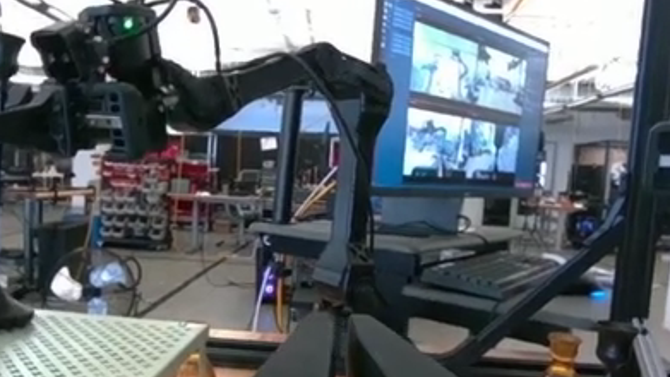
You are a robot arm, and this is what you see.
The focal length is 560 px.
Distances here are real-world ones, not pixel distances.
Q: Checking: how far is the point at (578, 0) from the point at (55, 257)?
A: 4.091 meters
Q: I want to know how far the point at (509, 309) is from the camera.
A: 0.724 meters
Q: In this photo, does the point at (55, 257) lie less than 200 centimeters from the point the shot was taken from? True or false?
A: false
